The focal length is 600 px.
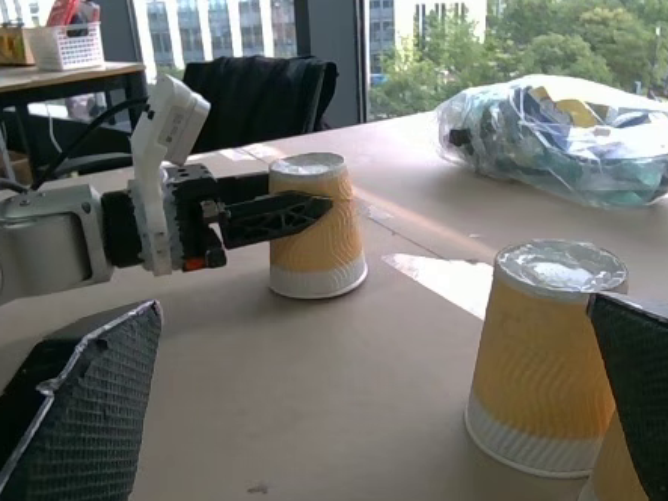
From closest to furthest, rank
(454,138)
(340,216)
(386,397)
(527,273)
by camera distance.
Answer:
1. (527,273)
2. (386,397)
3. (340,216)
4. (454,138)

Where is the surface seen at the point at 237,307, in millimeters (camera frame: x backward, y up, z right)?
(-406, -39, -66)

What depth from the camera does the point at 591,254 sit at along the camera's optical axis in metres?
0.257

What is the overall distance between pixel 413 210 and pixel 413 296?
166 mm

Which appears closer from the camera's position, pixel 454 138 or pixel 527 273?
pixel 527 273

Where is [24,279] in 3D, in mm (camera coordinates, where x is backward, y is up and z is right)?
(-335, -17, -176)

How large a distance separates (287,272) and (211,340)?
69 mm

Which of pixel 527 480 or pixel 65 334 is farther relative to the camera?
pixel 527 480

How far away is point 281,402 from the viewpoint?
1.022 ft

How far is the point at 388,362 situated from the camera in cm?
33.9

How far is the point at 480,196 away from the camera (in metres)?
0.579

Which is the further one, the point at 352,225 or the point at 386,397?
the point at 352,225

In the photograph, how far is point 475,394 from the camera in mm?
281

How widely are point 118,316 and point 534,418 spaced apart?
0.700 feet

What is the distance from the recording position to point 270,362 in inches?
13.55

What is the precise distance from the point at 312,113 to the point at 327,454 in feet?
2.794

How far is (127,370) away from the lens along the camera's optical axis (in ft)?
0.281

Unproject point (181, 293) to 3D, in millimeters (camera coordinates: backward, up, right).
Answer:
(-429, -31, -110)

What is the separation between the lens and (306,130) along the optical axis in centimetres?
106.3

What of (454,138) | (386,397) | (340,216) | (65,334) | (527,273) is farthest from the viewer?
(454,138)

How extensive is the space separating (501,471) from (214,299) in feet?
0.761

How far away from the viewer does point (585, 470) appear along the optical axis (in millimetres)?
255

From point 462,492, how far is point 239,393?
0.128m
